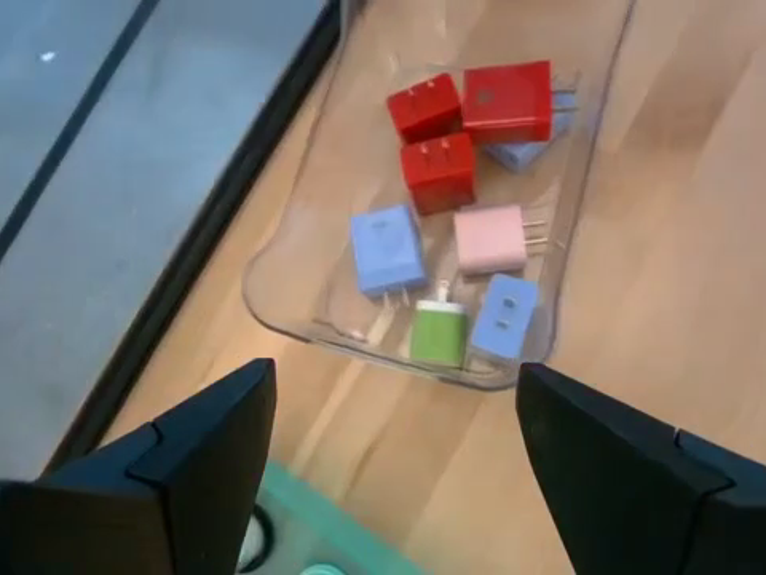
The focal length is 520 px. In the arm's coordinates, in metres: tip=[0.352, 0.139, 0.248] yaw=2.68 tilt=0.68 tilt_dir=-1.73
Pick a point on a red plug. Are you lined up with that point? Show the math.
Red plug: at (439, 160)
Spot straight below the gripper: (454, 427)
Offset right in the image ≈ 0.004 m
Offset up in the image ≈ 0.162 m
Image right, in the arm's axes = (cos(yaw), sin(yaw)) = (cos(2.68), sin(2.68)) = (-0.895, 0.445)
Image up, in the arm's axes = (-sin(yaw), cos(yaw)) = (-0.445, -0.895)
Move = offset right × image right + offset up × image up = 0.004 × (-0.895, 0.445) + 0.162 × (-0.445, -0.895) = (-0.076, -0.143) m
Goal = tip + move = (0.352, 0.139) + (-0.076, -0.143) = (0.276, -0.004) m
Distance to move = √((-0.076)² + (-0.143)²) = 0.162 m
Lined up (within 0.02 m)? 0.162 ≥ 0.02, so no
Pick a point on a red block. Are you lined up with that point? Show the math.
Red block: at (509, 96)
Spot straight below the gripper: (454, 427)
Offset right in the image ≈ 0.051 m
Offset up in the image ≈ 0.200 m
Image right, in the arm's axes = (cos(yaw), sin(yaw)) = (cos(2.68), sin(2.68)) = (-0.895, 0.445)
Image up, in the arm's axes = (-sin(yaw), cos(yaw)) = (-0.445, -0.895)
Move = offset right × image right + offset up × image up = 0.051 × (-0.895, 0.445) + 0.200 × (-0.445, -0.895) = (-0.135, -0.156) m
Goal = tip + move = (0.352, 0.139) + (-0.135, -0.156) = (0.217, -0.017) m
Distance to move = √((-0.135)² + (-0.156)²) = 0.206 m
Lined up (within 0.02 m)? 0.206 ≥ 0.02, so no
